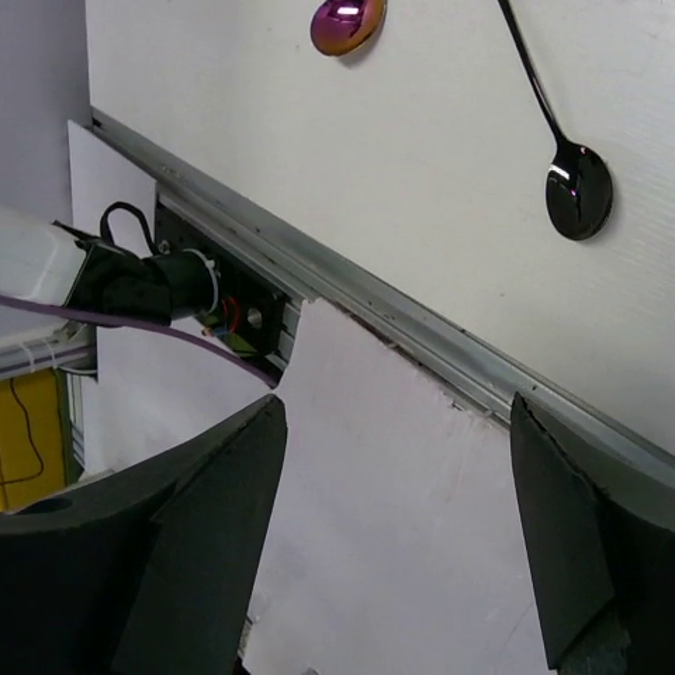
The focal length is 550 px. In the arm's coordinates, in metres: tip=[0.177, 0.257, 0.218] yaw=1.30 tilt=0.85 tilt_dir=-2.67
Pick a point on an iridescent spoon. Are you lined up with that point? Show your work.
Iridescent spoon: pixel (343, 24)
Spot straight below the gripper: (637, 289)
Gap right in the picture ~ -0.193 m
Gap up in the picture ~ 0.152 m
Picture right, in the arm's axes = (cos(yaw), sin(yaw)) = (cos(1.30), sin(1.30)) = (0.267, 0.964)
Picture up, in the arm's axes = (-sin(yaw), cos(yaw)) = (-0.964, 0.267)
Move = gap right * picture right + gap up * picture up = -0.193 * (0.267, 0.964) + 0.152 * (-0.964, 0.267) = (-0.198, -0.145) m
Goal = tip + move = (0.177, 0.257) + (-0.198, -0.145) = (-0.021, 0.112) m
Distance to move = sqrt((-0.198)**2 + (-0.145)**2) = 0.245 m
Lined up (within 0.02 m)? 0.245 >= 0.02, so no
